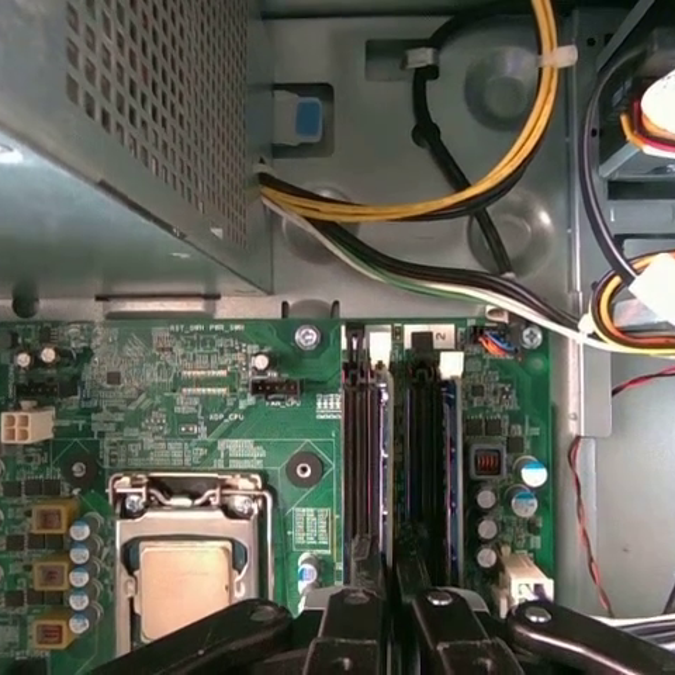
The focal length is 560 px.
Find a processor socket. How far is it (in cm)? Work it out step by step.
Location: (186, 564)
Endpoints: (116, 564), (273, 557)
Size in the image = √((273 − 116)² + (564 − 557)²) = 157 px
True size ≈ 5.0 cm
Distance = focal length × true size / size in the image = 560 × 5.0 / 157 = 17.8 cm
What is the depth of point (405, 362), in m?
0.172
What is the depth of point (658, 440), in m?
0.192
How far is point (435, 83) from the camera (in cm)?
19.4
